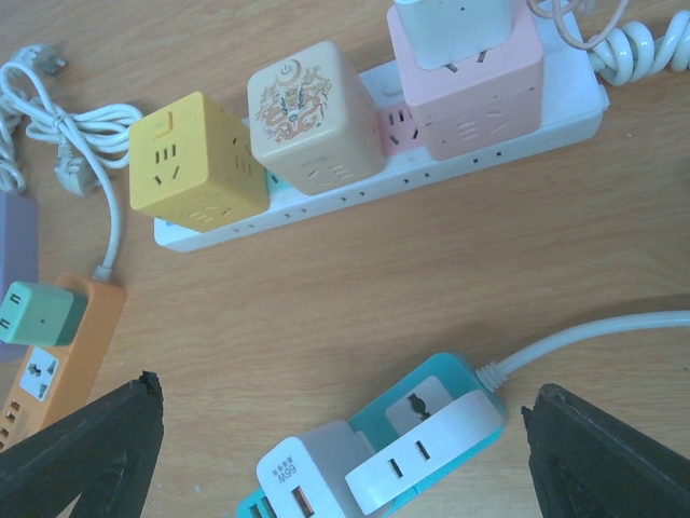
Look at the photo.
[request] Which way should the camera pan to bring the yellow cube located at x=199, y=162 to the centre of the view, left or right?
[reply] left
[request] Suppose the photo fades out column by column, beginning on the right. Is the pink cube located at x=464, y=81 gone before the middle of the picture?
[reply] yes
[request] If someone named the wrong side of the pink cube located at x=464, y=81 for the yellow cube located at x=199, y=162 from the camera's view, which side would a correction say: left or right?
[reply] left
